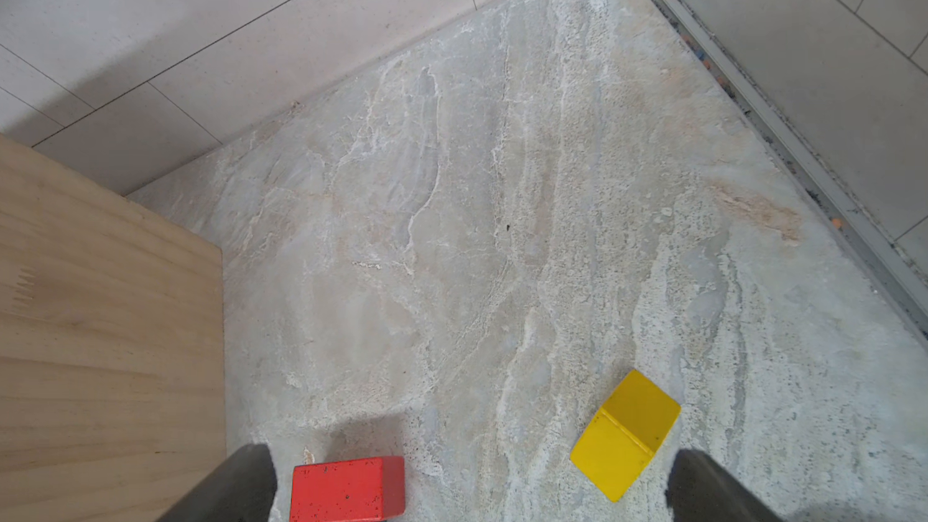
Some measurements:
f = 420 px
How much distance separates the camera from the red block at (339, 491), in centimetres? about 23.5 centimetres
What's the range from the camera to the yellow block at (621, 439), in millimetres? about 204 millimetres
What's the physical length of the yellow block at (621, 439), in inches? about 2.3 inches
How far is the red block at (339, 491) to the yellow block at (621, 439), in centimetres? about 15.6 centimetres
